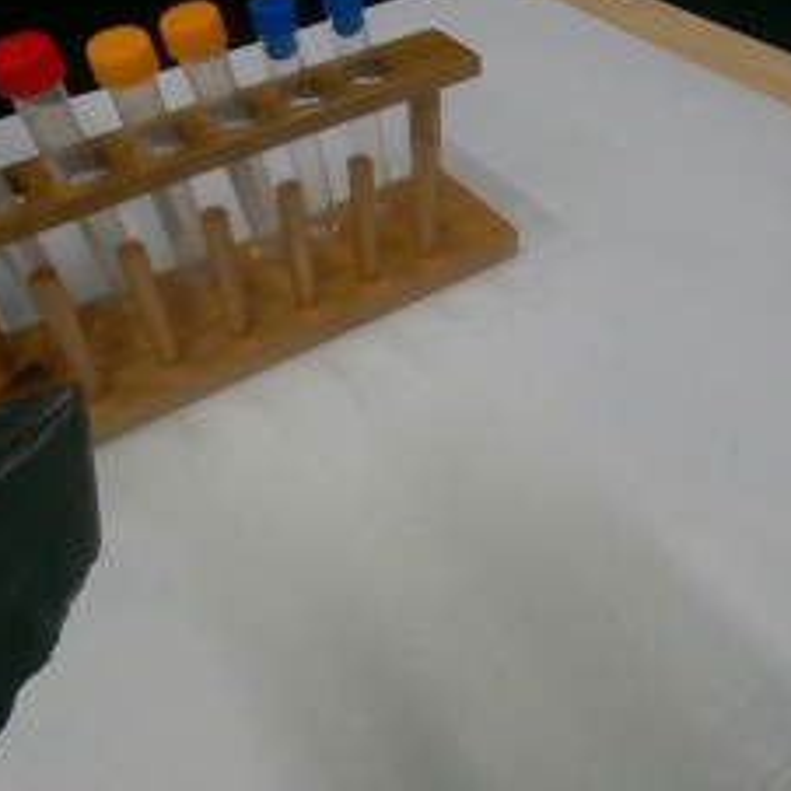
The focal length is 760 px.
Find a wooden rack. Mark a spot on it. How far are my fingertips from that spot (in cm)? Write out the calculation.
Where the fingertips would meet: pixel (447, 414), depth ≈ 11.2 cm
Wooden rack: pixel (155, 344), depth ≈ 28.9 cm
Forward = object depth - fingertip depth = 28.9 - 11.2 = 17.7 cm
Right of the fingertips ≈ -9.7 cm
Down from the fingertips ≈ -1.6 cm
Straight-line distance = sqrt(forward^2 + right^2 + down^2) = sqrt(17.7^2 + (-9.7)^2 + (-1.6)^2) = 20.2 cm
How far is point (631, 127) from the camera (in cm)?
43.2
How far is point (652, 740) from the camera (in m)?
0.210
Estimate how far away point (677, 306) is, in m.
0.329
